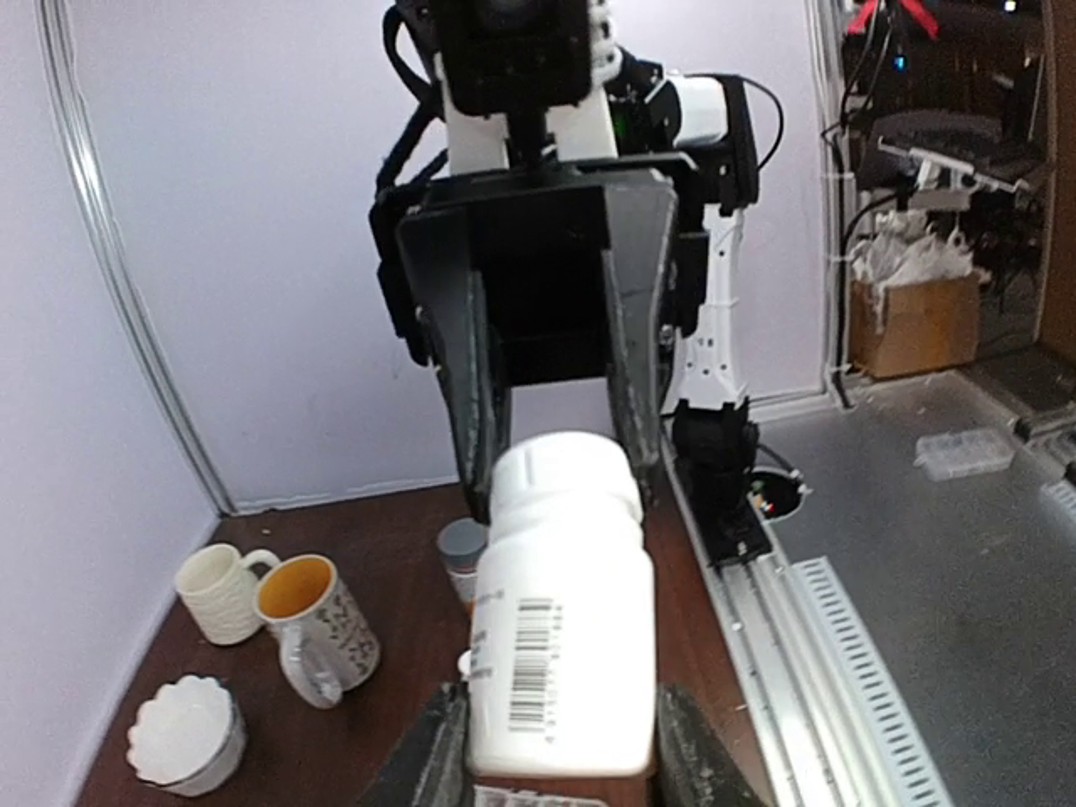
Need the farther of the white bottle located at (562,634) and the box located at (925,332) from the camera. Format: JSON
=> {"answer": "box"}
